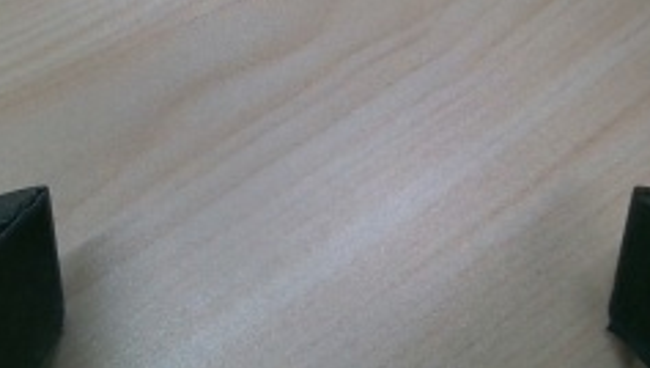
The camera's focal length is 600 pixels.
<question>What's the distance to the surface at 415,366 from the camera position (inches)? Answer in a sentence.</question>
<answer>Relative to the camera, the surface at 415,366 sits at a depth of 4.0 in.</answer>
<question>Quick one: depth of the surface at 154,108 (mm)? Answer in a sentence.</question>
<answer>The camera is separated from the surface at 154,108 by 118 mm.</answer>
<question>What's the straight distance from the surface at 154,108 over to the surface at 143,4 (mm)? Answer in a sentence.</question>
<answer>The actual distance between the surface at 154,108 and the surface at 143,4 is close to 28 mm.</answer>
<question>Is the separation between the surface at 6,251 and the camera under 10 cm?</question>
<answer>yes</answer>
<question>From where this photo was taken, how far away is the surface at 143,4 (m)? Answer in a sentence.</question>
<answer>The z-distance from the camera to the surface at 143,4 is 0.130 m.</answer>
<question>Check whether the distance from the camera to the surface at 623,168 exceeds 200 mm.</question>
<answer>no</answer>
